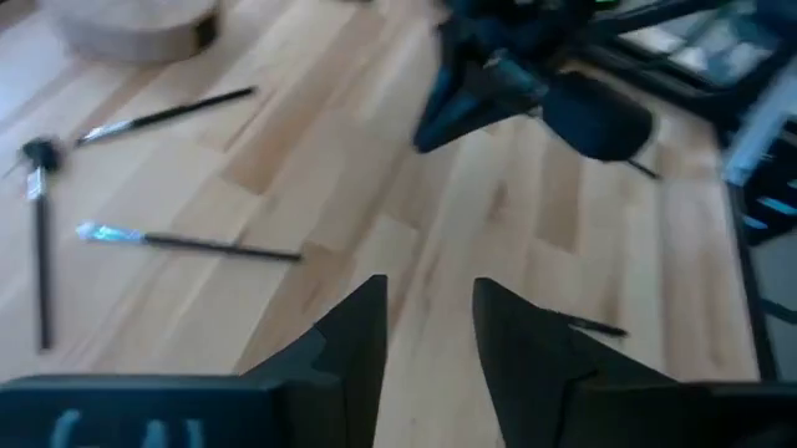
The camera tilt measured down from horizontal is 56 degrees.
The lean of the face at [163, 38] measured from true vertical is 8 degrees.
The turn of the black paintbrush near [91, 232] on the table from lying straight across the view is 1 degree.
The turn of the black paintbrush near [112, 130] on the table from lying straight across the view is 37 degrees.
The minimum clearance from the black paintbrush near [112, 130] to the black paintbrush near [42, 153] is 1.4 centimeters.
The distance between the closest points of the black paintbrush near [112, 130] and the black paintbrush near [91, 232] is 7.0 centimeters.
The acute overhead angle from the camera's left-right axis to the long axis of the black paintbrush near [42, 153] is 66 degrees.
